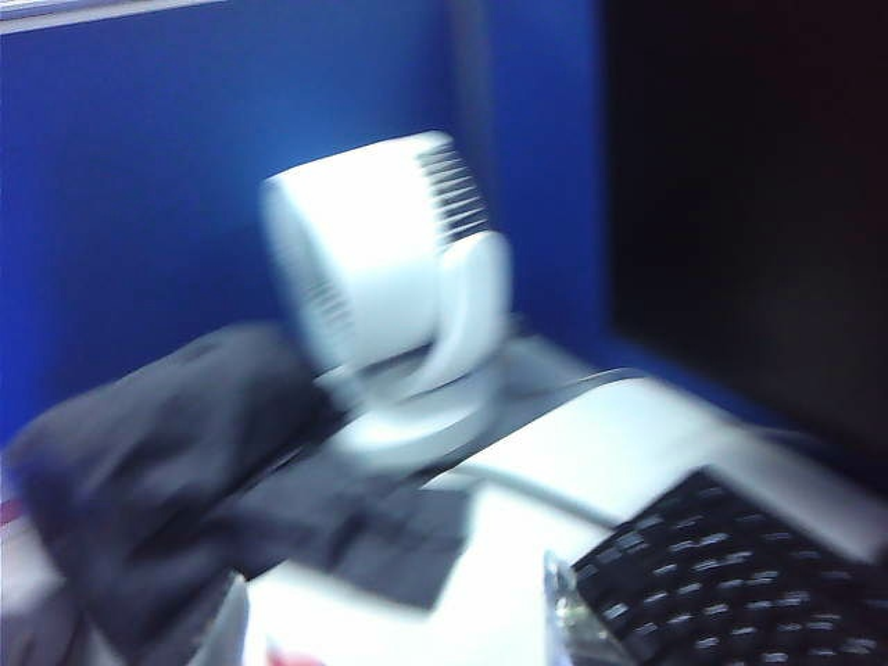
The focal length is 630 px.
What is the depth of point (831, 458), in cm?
49.7
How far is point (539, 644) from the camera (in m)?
0.400
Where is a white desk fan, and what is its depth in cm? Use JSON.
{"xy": [390, 257], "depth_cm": 52.3}
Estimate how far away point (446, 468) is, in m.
0.550
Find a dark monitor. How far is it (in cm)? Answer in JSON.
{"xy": [747, 104], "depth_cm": 29.9}
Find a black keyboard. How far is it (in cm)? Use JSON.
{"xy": [701, 582], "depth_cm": 39.0}
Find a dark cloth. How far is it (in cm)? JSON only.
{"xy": [181, 475], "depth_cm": 47.1}
